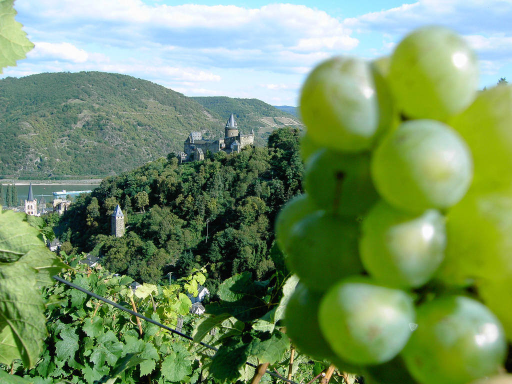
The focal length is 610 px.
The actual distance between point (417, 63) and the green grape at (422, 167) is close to 1.7 cm.
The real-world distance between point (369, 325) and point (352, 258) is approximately 1.1 cm.
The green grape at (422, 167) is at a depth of 9.7 cm.
